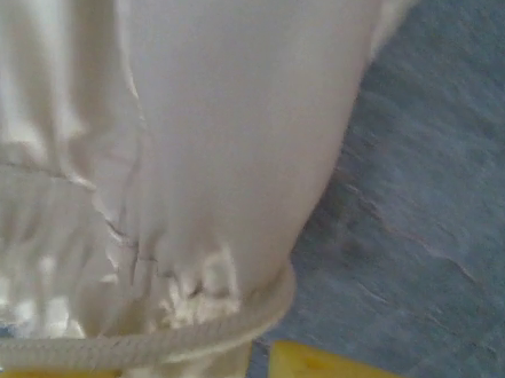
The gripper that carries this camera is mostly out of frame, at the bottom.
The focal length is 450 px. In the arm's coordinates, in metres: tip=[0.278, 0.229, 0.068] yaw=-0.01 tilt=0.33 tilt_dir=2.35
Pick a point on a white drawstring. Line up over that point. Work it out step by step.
White drawstring: pixel (85, 353)
Spot straight below the gripper: (230, 274)
Gap right in the image ≈ -0.016 m
Gap up in the image ≈ 0.010 m (measured parallel to the ground, though from here the point appears below the landing spot)
Image right, in the arm's axes = (cos(yaw), sin(yaw)) = (cos(-0.01), sin(-0.01)) = (1.000, -0.010)
Image up, in the arm's axes = (-sin(yaw), cos(yaw)) = (0.010, 1.000)
Move = gap right × image right + gap up × image up = -0.016 × (1.000, -0.010) + 0.010 × (0.010, 1.000) = (-0.016, 0.010) m
Goal = tip + move = (0.278, 0.229) + (-0.016, 0.010) = (0.262, 0.239) m
Length of the move = √((-0.016)² + 0.010²) = 0.019 m
Already lined up (within 0.02 m)? 0.019 < 0.02, so yes
